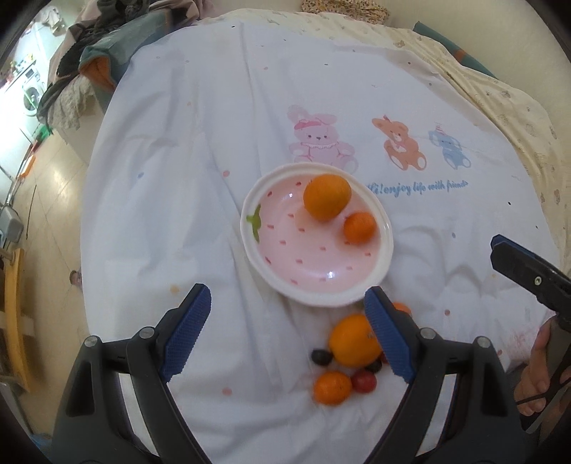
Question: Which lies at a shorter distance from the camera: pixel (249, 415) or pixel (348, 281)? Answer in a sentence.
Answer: Pixel (249, 415) is closer.

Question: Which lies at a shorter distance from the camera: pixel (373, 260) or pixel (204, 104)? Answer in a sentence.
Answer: Pixel (373, 260) is closer.

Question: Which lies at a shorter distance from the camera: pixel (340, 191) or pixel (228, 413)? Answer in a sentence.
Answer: Pixel (228, 413) is closer.

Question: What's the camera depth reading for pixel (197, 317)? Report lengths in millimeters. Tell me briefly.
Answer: Depth: 93 mm.

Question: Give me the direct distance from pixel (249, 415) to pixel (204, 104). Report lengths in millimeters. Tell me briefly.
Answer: Looks like 466 mm.

